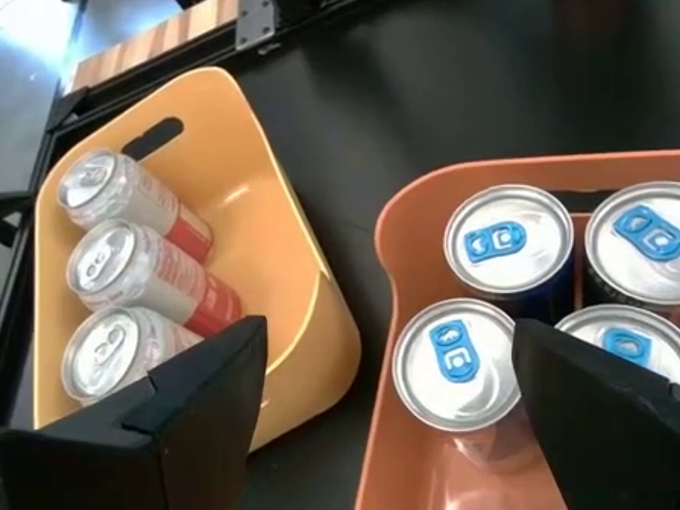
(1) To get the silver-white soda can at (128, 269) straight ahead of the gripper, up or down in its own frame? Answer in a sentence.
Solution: You'd move down.
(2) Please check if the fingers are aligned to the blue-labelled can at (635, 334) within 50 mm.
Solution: no
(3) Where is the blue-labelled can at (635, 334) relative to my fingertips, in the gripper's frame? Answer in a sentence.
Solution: Move the gripper 89 mm right, 27 mm down and 54 mm forward.
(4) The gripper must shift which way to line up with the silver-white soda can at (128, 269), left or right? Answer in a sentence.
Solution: Pretty sure it's left.
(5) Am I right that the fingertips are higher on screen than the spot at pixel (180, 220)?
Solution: No.
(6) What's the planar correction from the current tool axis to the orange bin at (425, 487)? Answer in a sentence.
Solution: Slide 34 mm right and 166 mm down.
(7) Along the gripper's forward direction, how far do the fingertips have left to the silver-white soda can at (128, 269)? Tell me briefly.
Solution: Estimated 189 mm.
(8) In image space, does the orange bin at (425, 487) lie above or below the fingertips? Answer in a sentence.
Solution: The orange bin at (425, 487) appears below the fingertips in the photo.
